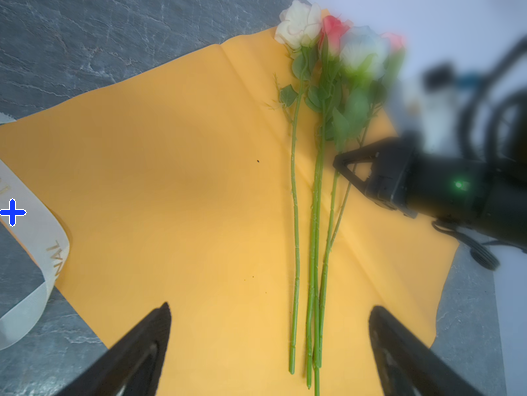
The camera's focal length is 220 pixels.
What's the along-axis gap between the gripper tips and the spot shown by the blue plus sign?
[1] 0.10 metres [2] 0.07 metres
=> 1
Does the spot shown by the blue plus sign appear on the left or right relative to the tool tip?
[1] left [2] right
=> 1
